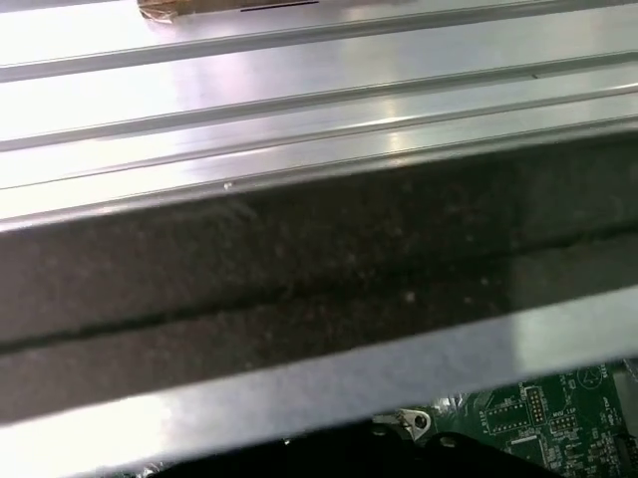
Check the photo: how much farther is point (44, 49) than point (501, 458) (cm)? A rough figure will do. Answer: around 13 centimetres
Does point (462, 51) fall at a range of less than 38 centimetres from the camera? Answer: yes
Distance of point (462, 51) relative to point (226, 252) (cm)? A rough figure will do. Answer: around 25 centimetres
